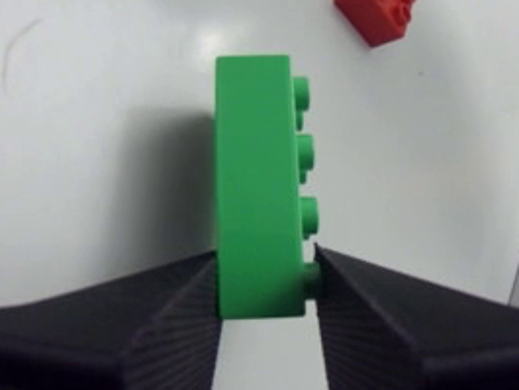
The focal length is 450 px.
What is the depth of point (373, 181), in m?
0.19
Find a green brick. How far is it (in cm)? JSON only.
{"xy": [263, 153], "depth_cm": 10.8}
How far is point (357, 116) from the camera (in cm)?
19.3
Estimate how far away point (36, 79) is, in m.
0.11
